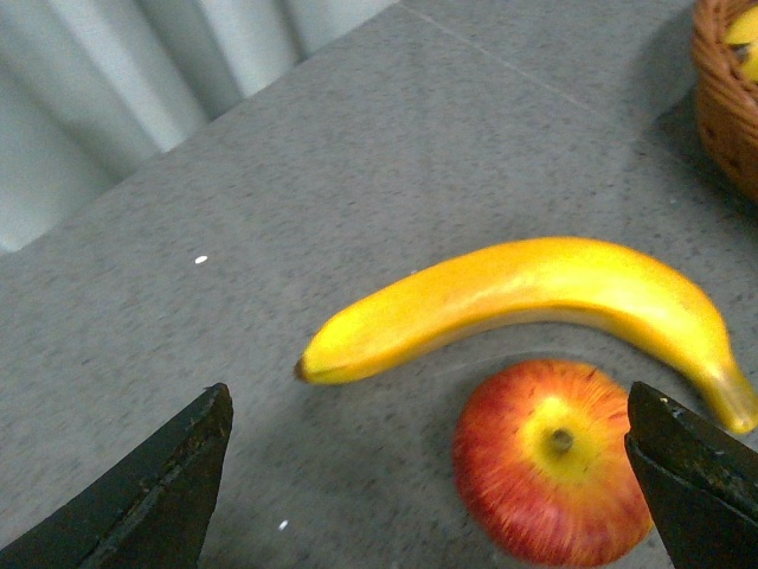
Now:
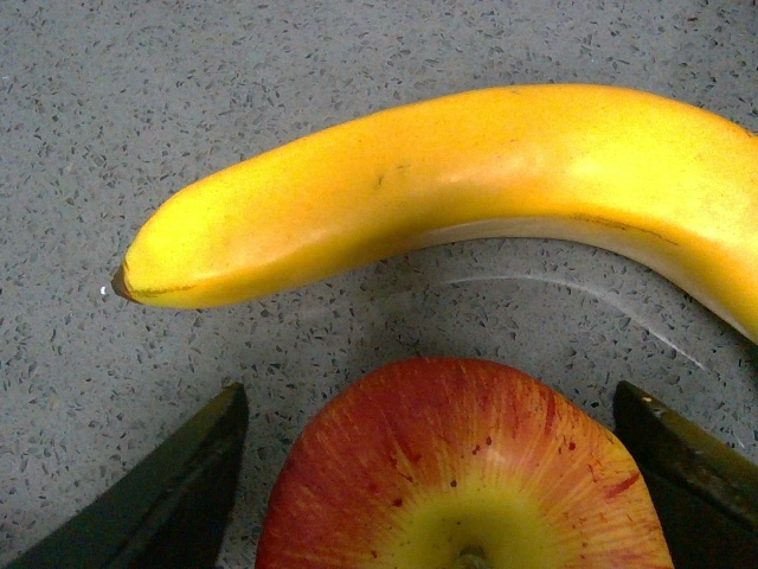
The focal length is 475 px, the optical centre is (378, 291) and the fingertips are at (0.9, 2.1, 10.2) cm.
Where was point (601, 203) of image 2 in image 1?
[567, 298]
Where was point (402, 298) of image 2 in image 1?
[460, 368]
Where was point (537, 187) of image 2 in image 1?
[530, 293]
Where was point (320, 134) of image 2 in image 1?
[409, 277]
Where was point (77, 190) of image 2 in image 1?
[251, 322]
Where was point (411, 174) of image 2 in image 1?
[462, 293]
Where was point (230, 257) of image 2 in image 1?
[367, 348]
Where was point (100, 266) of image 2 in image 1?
[271, 367]
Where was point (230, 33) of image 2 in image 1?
[334, 221]
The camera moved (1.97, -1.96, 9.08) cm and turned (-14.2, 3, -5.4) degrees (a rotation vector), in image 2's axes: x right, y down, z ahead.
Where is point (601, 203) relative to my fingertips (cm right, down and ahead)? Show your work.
In image 1: (567, 298)
Lens distortion: small
With the camera's turn undone = (567, 298) rotated by (14.2, -3, 5.4) degrees = (547, 196)
Disparity in x = 547 - 601 = -54 px
Pixels from centre = 547 - 378 = 169 px
Depth = (focal length · move right - pixels from centre · move ahead) / disparity = (475 · 1.97 - 169 · 9.08) / (-54) = (935.75 - 1534.52) / (-54) = -598.77 / (-54) = 11.1 cm
Right of the camera = (x - centre x) · depth / focal length = (601 - 378) · 11.1 / 475 = 5.2 cm
Down from the camera = (y - centre y) · depth / focal length = (203 - 291) · 11.1 / 475 = -2.1 cm
Offset = (right, down, depth) - fingertips = (5.2, -2.1, 11.1) - (0.9, 2.1, 10.2) = (4.3, -4.2, 0.9) cm
Is that point where the fingertips would close? no
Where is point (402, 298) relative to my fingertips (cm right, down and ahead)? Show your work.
In image 1: (460, 368)
Lens distortion: small
With the camera's turn undone = (460, 368) rotated by (14.2, -3, 5.4) degrees = (432, 256)
Disparity in y = 256 - 298 = -42 px
Pixels from centre = 256 - 291 = -35 px
Depth = (focal length · move down - pixels from centre · move ahead) / disparity = (475 · (-1.96) - (-35) · 9.08) / (-42) = (-931 - (-317.8)) / (-42) = -613.2 / (-42) = 14.6 cm
Right of the camera = (x - centre x) · depth / focal length = (402 - 378) · 14.6 / 475 = 0.7 cm
Down from the camera = (y - centre y) · depth / focal length = (298 - 291) · 14.6 / 475 = 0.2 cm
Offset = (right, down, depth) - fingertips = (0.7, 0.2, 14.6) - (0.9, 2.1, 10.2) = (-0.2, -1.9, 4.4) cm
Is that point where the fingertips would close? no
